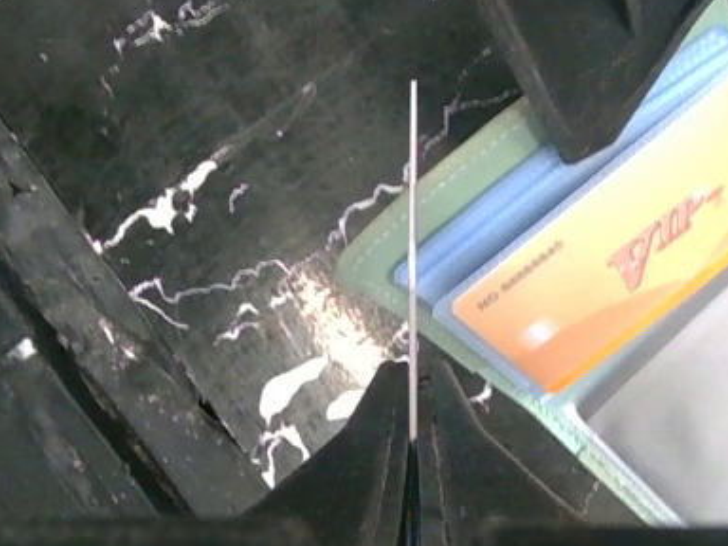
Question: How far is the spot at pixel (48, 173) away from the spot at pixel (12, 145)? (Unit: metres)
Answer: 0.015 metres

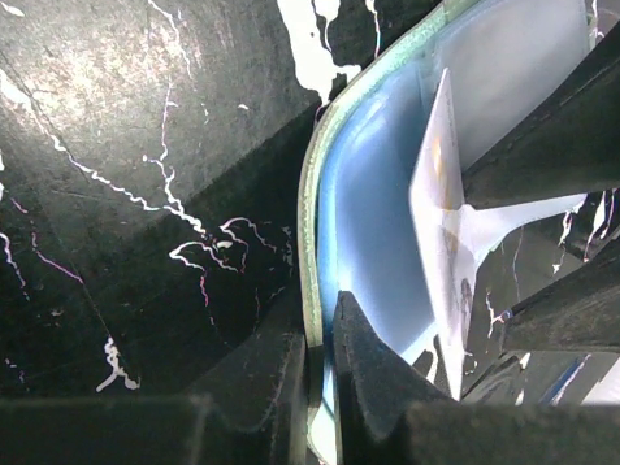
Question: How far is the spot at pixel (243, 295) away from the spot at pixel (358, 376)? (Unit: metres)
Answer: 0.058 metres

